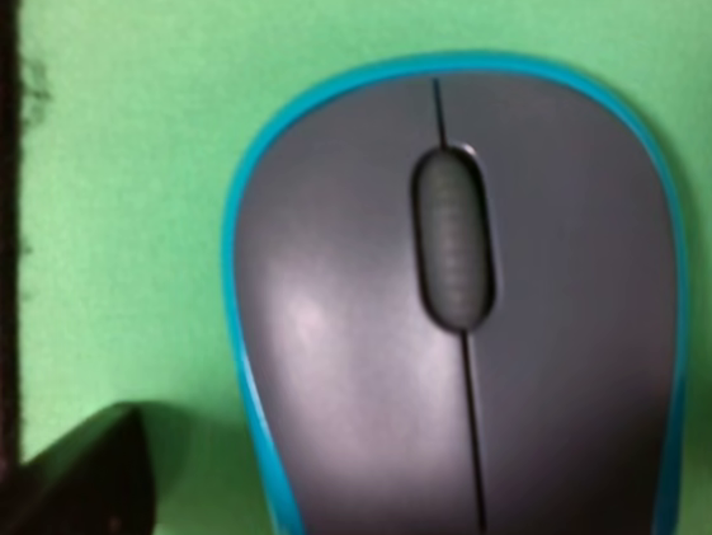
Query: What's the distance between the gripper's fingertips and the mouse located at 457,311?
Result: 4.8 centimetres from the fingertips.
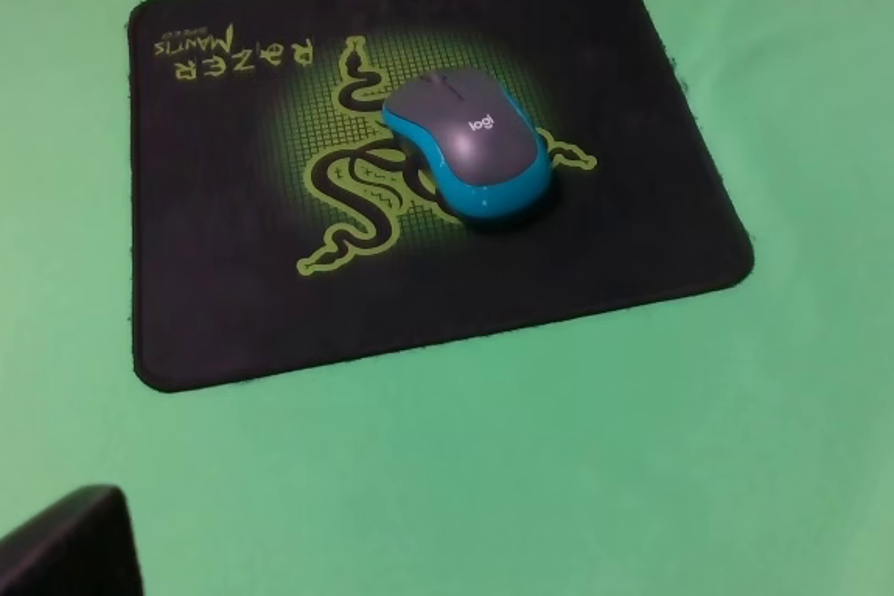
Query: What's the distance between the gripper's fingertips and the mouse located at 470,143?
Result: 31.1 centimetres from the fingertips.
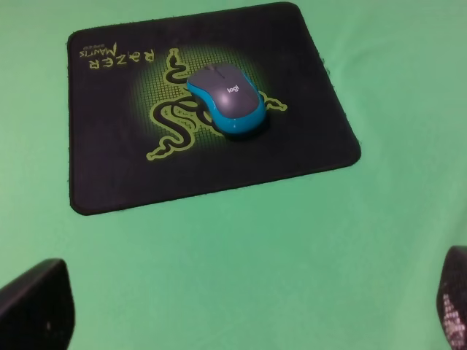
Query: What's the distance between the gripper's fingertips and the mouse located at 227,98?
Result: 31.1 centimetres from the fingertips.
